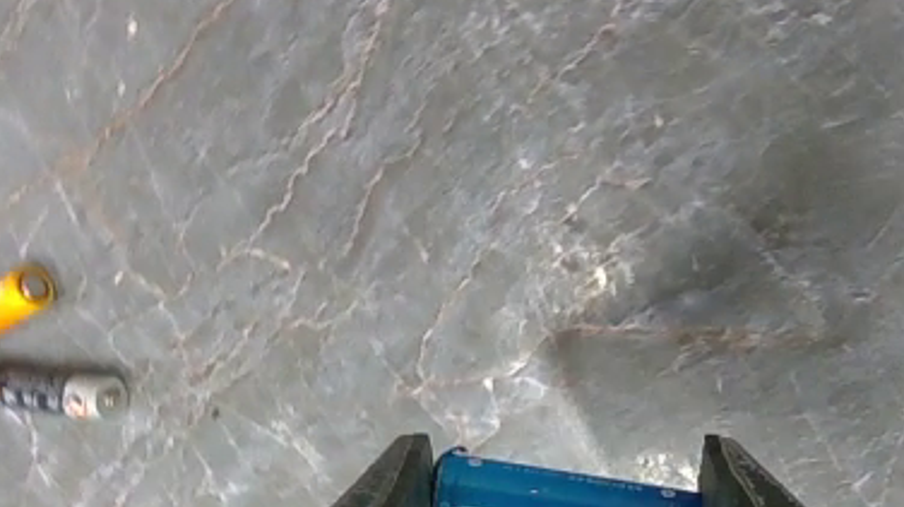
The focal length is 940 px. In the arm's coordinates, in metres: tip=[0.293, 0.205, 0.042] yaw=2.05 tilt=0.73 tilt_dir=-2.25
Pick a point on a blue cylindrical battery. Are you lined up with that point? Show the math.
Blue cylindrical battery: at (568, 505)
Spot straight below the gripper: (571, 461)
Gap right in the image ≈ 0.001 m
Gap up in the image ≈ -0.006 m
Image right, in the arm's axes = (cos(yaw), sin(yaw)) = (cos(2.05), sin(2.05)) = (-0.461, 0.887)
Image up, in the arm's axes = (-sin(yaw), cos(yaw)) = (-0.887, -0.461)
Move = gap right * image right + gap up * image up = 0.001 * (-0.461, 0.887) + (-0.006) * (-0.887, -0.461) = (0.005, 0.004) m
Goal = tip + move = (0.293, 0.205) + (0.005, 0.004) = (0.298, 0.209) m
Distance to move = sqrt(0.005^2 + 0.004^2) = 0.006 m
Lined up (within 0.02 m)? 0.006 < 0.02, so yes
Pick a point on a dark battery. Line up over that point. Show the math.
Dark battery: at (42, 392)
Spot straight below the gripper: (571, 461)
Gap right in the image ≈ -0.133 m
Gap up in the image ≈ -0.004 m
Image right, in the arm's axes = (cos(yaw), sin(yaw)) = (cos(2.05), sin(2.05)) = (-0.461, 0.887)
Image up, in the arm's axes = (-sin(yaw), cos(yaw)) = (-0.887, -0.461)
Move = gap right * image right + gap up * image up = -0.133 * (-0.461, 0.887) + (-0.004) * (-0.887, -0.461) = (0.065, -0.116) m
Goal = tip + move = (0.293, 0.205) + (0.065, -0.116) = (0.358, 0.089) m
Distance to move = sqrt(0.065^2 + (-0.116)^2) = 0.133 m
Lined up to begin with (within 0.02 m)? 0.133 >= 0.02, so no
